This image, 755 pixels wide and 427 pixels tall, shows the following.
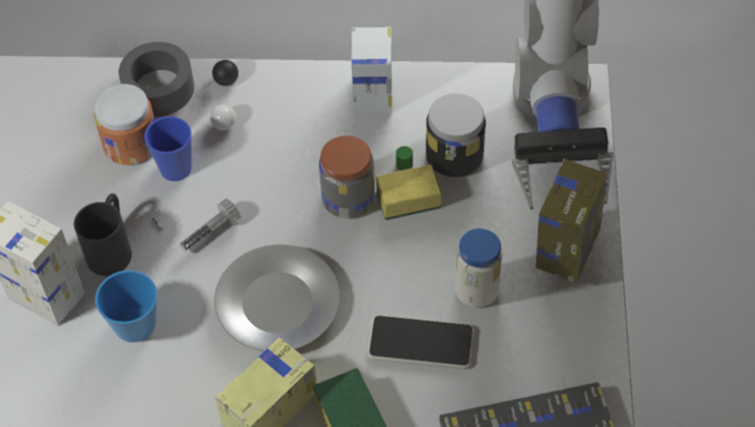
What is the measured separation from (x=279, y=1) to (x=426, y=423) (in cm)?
151.1

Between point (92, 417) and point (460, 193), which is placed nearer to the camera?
point (92, 417)

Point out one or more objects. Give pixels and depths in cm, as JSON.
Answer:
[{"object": "box", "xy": [570, 220], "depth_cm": 195.0}]

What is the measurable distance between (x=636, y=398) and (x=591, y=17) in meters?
0.877

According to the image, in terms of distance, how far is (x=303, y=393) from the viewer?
1.966 metres

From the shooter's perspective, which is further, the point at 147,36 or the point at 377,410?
the point at 147,36

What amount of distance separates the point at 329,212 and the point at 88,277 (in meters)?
0.366

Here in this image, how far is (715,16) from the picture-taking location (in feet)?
10.503

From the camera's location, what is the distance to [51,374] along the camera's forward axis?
2029 millimetres

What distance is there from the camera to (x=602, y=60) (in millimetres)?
3136

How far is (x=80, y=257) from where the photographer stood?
7.011ft

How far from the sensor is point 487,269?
199.2cm

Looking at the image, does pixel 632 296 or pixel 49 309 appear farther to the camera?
pixel 632 296

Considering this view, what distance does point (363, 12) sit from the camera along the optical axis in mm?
3226

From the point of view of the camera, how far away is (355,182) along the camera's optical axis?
2.090 metres

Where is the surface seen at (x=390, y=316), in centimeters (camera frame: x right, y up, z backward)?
(1.8, -14.6, -206.3)

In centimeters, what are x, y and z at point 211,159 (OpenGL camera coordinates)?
(-25.5, 8.3, -223.2)

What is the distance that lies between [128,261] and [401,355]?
0.429 m
